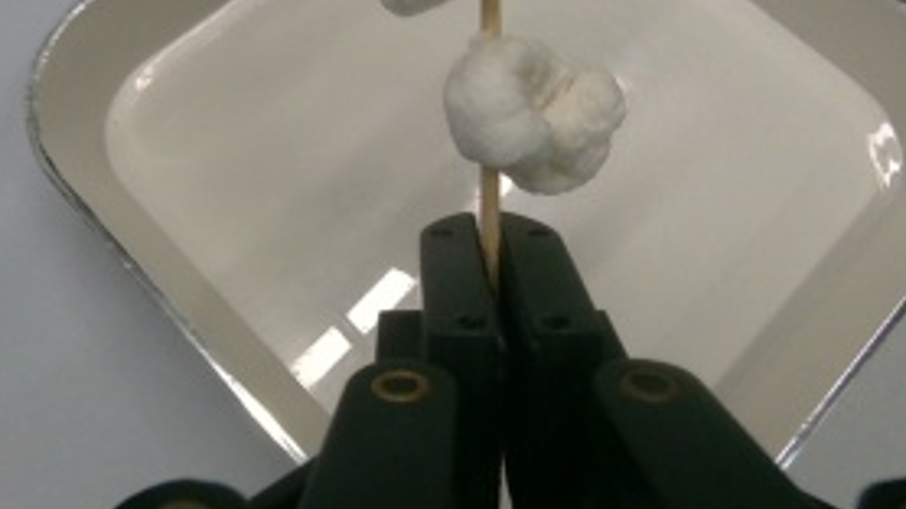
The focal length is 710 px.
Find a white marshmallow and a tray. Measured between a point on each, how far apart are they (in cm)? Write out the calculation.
White marshmallow: at (532, 109), depth: about 8.6 cm
Tray: at (236, 119), depth: about 14.9 cm
Gap in the image plane: about 5.2 cm
Depth gap = 14.9 - 8.6 = 6.3 cm
Straight-line distance = sqrt(gap in the image plane^2 + depth gap^2) = sqrt(5.2^2 + 6.3^2) = 8.2 cm
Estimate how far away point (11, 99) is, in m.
0.15
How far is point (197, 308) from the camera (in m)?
0.12
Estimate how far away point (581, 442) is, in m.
0.07
